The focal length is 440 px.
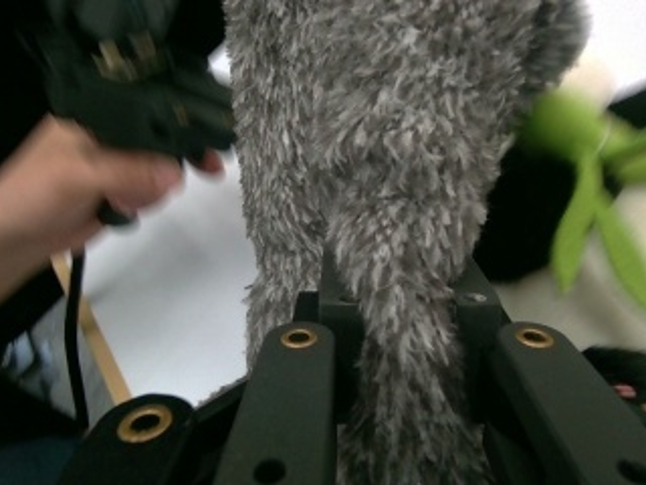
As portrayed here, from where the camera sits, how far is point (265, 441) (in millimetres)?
52

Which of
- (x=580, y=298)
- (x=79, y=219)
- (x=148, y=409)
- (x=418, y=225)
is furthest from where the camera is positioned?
(x=79, y=219)

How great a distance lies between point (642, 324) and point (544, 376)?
0.181m

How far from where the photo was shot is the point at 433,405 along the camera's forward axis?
0.242 ft

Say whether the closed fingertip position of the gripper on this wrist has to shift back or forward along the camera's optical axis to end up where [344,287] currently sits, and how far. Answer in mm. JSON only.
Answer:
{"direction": "back", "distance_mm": 29}

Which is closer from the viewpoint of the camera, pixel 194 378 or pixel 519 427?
pixel 519 427

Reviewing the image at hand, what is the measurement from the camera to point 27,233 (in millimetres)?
262

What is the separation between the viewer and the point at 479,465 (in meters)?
0.076

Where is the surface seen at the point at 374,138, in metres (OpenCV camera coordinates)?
(0.010, -0.019, 0.081)

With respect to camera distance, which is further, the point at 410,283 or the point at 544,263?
the point at 544,263

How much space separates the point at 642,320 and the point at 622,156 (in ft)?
0.289

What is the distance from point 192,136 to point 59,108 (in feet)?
0.213

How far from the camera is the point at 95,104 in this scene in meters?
0.216

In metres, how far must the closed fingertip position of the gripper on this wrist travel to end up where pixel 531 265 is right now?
0.155

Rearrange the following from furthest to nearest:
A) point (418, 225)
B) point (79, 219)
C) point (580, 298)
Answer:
1. point (79, 219)
2. point (580, 298)
3. point (418, 225)

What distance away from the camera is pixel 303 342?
74 millimetres

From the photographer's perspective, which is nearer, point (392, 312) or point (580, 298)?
point (392, 312)

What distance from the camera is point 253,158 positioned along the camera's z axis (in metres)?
0.107

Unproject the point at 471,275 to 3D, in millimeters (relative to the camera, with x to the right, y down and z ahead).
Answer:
(29, 7, 84)

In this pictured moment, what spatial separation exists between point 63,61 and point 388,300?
218mm

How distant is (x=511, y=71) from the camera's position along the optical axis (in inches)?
3.16

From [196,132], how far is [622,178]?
226 millimetres

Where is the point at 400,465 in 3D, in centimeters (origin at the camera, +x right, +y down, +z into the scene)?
(1.4, 3.9, 7.6)

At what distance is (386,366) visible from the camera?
0.250 ft

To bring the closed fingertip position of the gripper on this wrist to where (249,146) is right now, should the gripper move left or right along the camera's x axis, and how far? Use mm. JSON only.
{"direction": "left", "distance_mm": 35}

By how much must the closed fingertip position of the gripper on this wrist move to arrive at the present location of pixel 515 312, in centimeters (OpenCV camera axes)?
(8.6, 3.1, 11.5)
